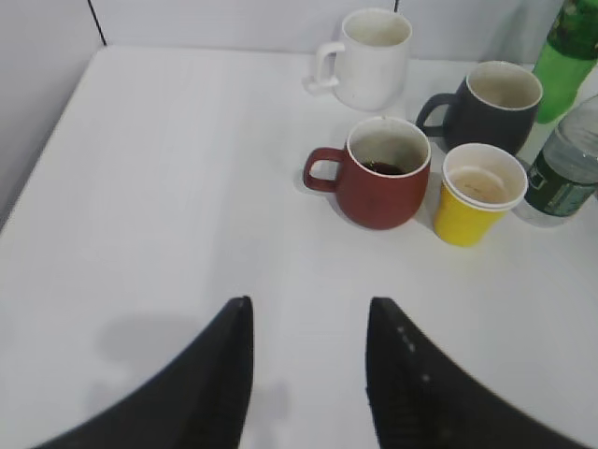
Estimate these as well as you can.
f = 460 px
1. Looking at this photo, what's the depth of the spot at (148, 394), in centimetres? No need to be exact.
7
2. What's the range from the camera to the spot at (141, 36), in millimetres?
630
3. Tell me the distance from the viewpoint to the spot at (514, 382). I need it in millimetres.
375
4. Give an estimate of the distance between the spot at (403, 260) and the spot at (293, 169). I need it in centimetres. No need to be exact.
16
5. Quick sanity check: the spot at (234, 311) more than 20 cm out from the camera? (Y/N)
N
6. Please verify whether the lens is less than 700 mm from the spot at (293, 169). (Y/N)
Y
